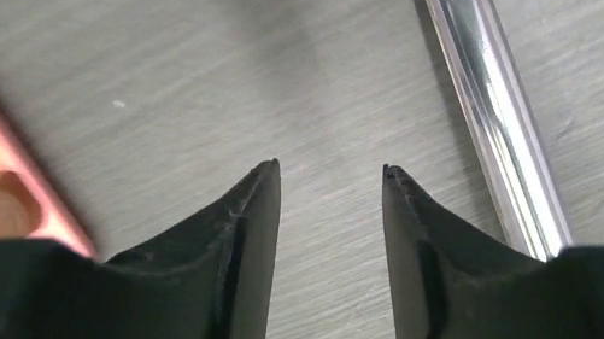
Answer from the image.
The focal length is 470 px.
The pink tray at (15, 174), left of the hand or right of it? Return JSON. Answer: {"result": "left"}
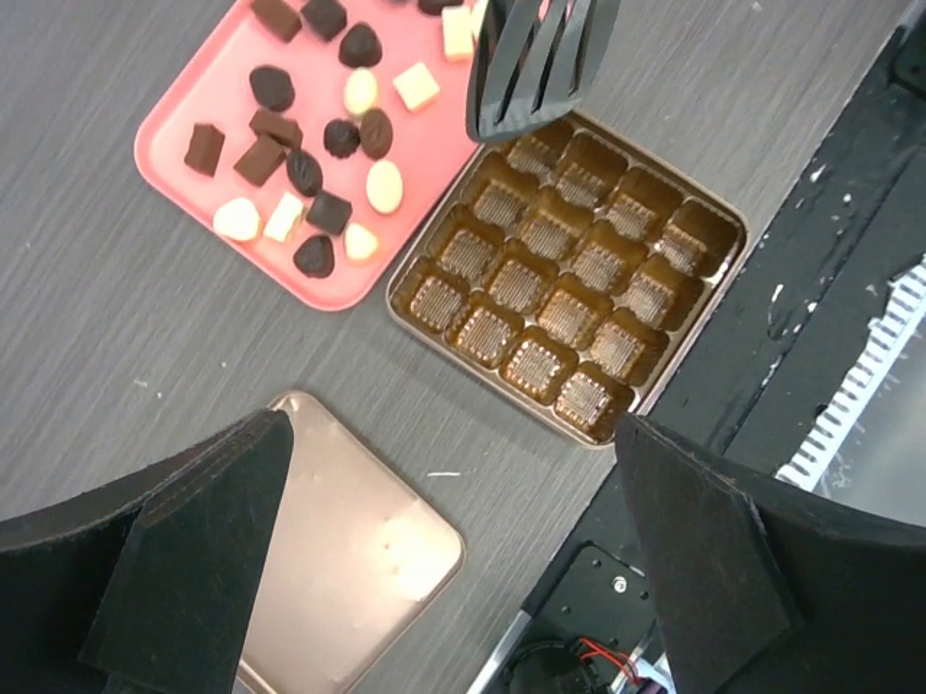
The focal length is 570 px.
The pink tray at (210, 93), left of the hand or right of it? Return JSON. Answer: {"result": "left"}
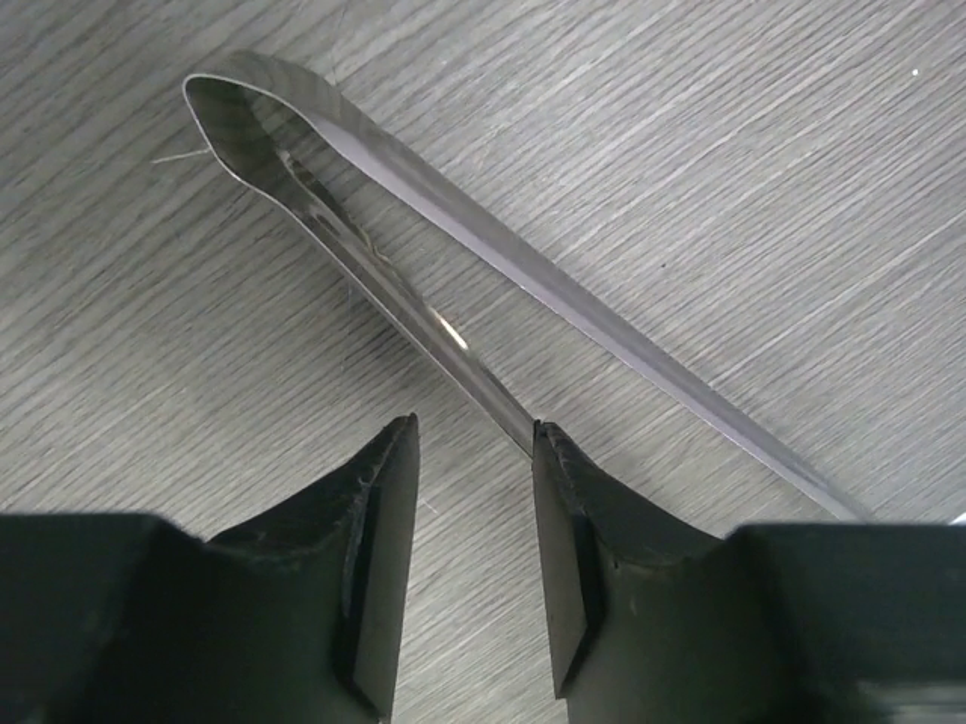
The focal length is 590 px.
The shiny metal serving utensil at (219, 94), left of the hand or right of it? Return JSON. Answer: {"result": "left"}
